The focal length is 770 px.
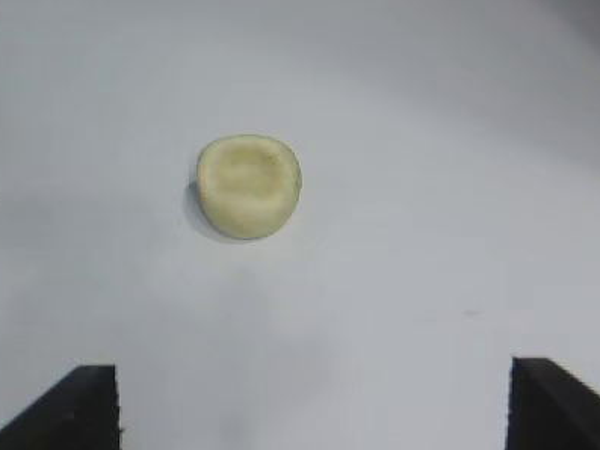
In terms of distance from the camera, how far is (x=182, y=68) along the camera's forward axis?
552 millimetres

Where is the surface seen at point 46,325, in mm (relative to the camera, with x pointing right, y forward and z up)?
(-134, 411, -53)

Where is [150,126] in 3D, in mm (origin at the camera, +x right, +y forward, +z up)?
(-99, 512, 66)

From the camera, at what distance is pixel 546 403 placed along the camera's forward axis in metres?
0.103

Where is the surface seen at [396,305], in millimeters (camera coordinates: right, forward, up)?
(51, 409, -43)

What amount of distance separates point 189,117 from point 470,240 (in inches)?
8.06

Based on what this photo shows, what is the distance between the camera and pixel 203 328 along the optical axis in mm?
405

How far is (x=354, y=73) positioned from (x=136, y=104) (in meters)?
0.152

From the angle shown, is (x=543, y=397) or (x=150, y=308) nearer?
(x=543, y=397)

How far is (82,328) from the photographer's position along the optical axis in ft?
1.339

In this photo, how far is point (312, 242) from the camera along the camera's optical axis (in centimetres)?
44.0

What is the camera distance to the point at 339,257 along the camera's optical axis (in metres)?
0.432

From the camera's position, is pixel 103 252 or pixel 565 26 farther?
pixel 565 26

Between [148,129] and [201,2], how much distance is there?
14.9 centimetres

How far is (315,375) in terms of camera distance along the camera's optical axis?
0.384 meters

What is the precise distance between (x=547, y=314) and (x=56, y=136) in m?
0.324

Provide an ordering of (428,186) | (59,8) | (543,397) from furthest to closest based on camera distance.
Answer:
(59,8) → (428,186) → (543,397)

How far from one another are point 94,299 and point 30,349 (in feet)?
0.134

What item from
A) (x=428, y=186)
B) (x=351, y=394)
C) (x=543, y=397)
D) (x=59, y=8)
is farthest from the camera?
(x=59, y=8)

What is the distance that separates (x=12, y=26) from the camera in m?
0.597

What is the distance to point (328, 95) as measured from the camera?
0.525 metres

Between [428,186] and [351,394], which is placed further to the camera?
[428,186]

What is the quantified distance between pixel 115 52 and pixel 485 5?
27.9 centimetres
